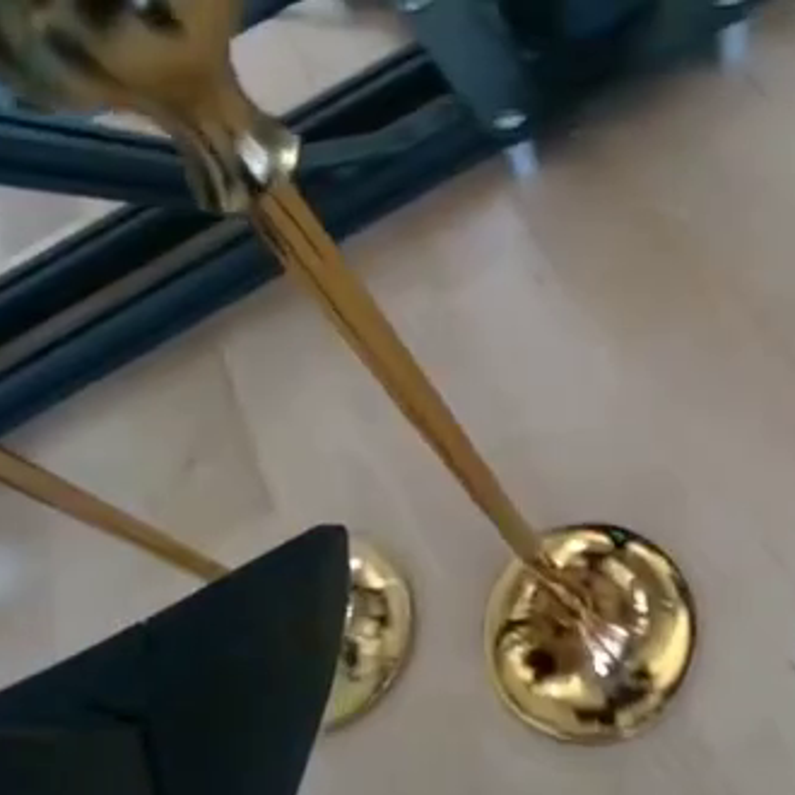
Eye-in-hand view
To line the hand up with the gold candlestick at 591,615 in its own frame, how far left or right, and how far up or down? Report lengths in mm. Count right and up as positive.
13, -80
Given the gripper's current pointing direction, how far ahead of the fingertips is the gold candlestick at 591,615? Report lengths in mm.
108
